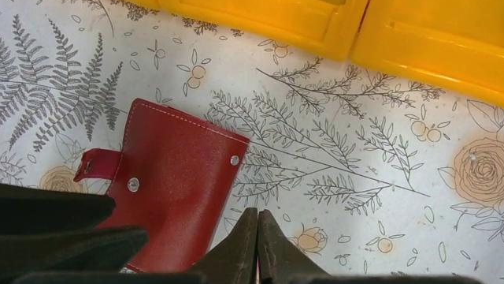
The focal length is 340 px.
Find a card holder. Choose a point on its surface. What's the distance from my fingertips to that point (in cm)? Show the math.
Where the fingertips would meet: pixel (258, 218), depth ≈ 14.9 cm
Card holder: pixel (175, 195), depth ≈ 21.1 cm
Forward = object depth - fingertip depth = 21.1 - 14.9 = 6.2 cm
Right of the fingertips ≈ -5.2 cm
Down from the fingertips ≈ -0.6 cm
Straight-line distance = √(forward² + right² + down²) = √(6.2² + (-5.2)² + (-0.6)²) = 8.1 cm
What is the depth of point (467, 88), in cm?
18.1
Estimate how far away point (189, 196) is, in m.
0.211
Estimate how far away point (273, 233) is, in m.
0.111
